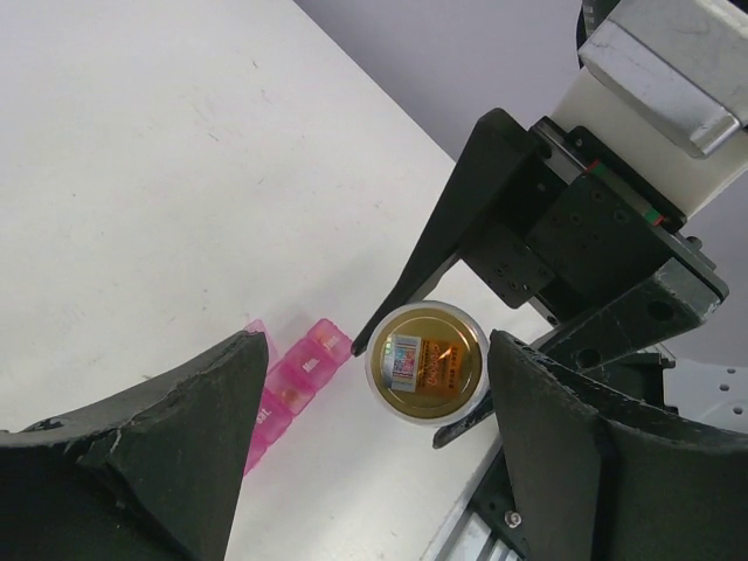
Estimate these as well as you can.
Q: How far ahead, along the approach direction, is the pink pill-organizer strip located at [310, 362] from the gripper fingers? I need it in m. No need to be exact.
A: 0.10 metres
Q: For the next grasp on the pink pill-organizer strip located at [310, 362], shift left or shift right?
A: left
